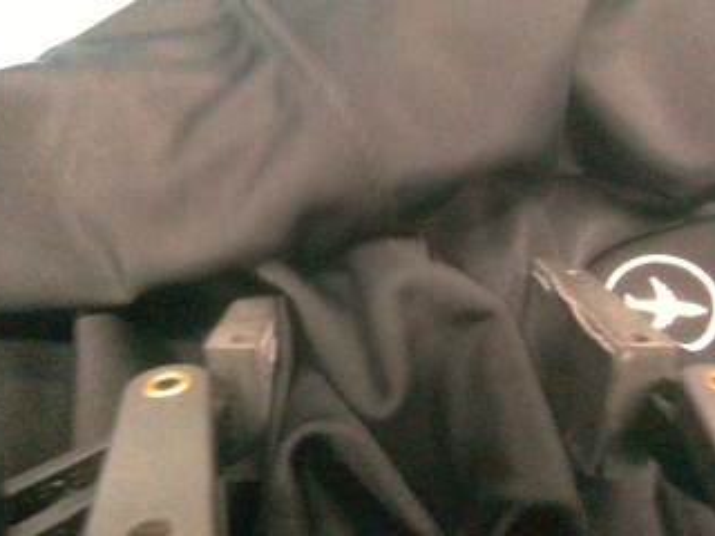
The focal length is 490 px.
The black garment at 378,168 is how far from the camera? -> 9.9 centimetres.
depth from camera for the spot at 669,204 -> 14.9 centimetres.
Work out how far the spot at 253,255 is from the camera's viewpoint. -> 9.7 centimetres.
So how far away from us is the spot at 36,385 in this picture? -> 10.5 centimetres.
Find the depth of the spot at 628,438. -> 7.9 centimetres.
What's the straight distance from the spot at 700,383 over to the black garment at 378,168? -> 6.6 centimetres.
